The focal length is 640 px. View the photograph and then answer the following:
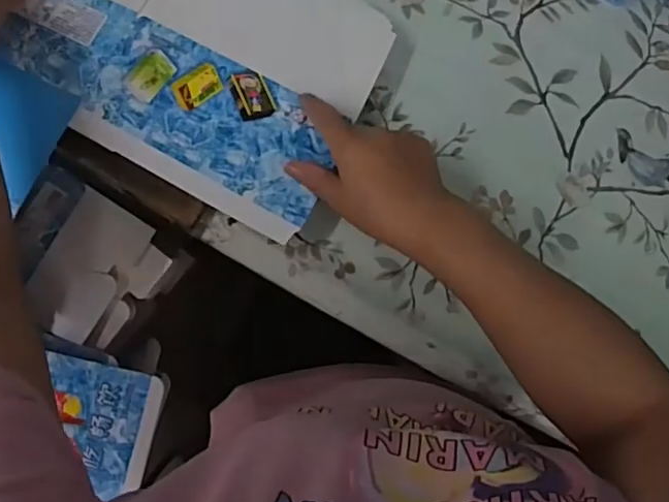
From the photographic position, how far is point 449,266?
413mm

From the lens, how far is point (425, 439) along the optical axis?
0.334m

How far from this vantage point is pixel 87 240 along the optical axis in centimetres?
61.7

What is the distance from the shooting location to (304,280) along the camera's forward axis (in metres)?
0.512

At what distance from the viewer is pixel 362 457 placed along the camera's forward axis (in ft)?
1.013

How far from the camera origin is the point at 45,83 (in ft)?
1.531

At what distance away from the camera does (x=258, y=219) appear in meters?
0.493

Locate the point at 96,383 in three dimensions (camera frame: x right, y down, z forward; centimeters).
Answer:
(-21.9, 13.3, 57.1)

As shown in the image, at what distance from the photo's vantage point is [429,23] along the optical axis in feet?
1.824

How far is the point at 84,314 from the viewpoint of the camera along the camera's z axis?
2.000ft
